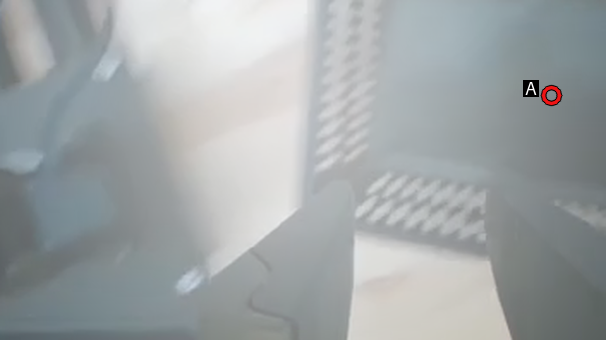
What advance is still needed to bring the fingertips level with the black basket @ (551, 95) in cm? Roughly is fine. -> 12
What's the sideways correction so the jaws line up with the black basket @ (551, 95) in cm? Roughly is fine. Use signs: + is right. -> 7
